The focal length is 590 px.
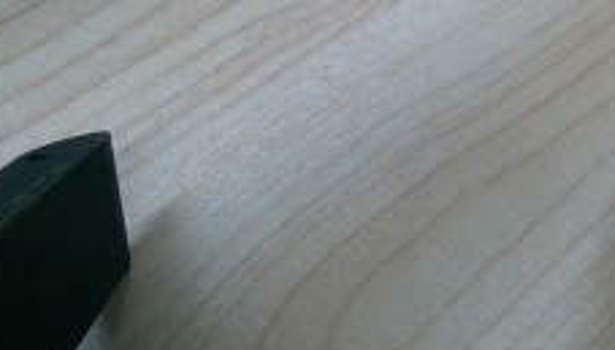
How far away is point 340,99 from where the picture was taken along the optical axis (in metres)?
0.090

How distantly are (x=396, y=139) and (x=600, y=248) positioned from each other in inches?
1.28

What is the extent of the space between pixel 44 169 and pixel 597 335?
0.069 meters

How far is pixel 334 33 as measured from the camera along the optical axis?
3.73 inches

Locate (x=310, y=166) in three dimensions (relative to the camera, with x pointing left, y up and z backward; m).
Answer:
(-0.001, 0.001, -0.086)

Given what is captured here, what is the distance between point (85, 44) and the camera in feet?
0.319

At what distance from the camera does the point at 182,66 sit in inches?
3.71

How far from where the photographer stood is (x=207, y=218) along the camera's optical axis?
8.5 cm

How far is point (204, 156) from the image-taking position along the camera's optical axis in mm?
88

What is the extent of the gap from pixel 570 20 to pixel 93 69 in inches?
3.05

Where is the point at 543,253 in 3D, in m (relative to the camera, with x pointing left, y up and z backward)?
(-0.033, -0.011, -0.079)

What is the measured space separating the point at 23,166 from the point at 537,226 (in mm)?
65

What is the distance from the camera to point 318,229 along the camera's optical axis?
0.083 meters

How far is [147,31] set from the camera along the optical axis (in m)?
0.097

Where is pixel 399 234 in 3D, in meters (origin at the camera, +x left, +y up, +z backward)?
(-0.013, -0.008, -0.082)

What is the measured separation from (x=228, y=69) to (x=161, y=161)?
0.059 ft

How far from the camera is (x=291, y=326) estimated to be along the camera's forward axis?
3.08 inches
